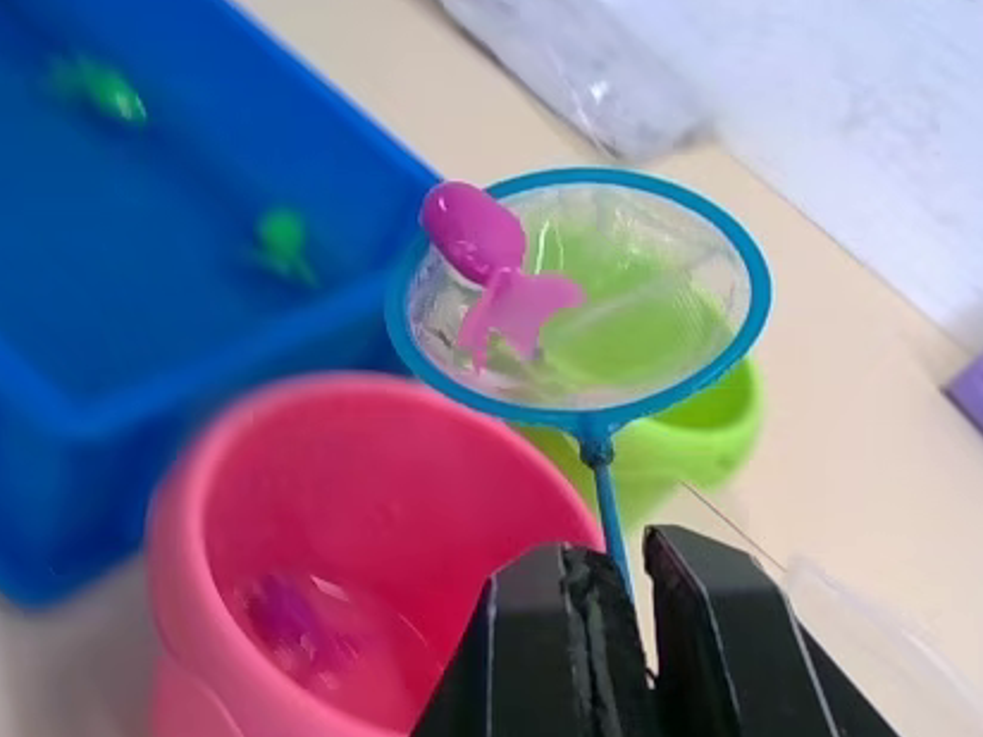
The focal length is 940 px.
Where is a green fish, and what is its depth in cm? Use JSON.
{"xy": [84, 79], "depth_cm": 38.7}
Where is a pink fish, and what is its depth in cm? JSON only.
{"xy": [480, 237], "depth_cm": 19.1}
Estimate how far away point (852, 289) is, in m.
0.708
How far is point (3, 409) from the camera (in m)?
0.216
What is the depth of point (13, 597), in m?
0.256
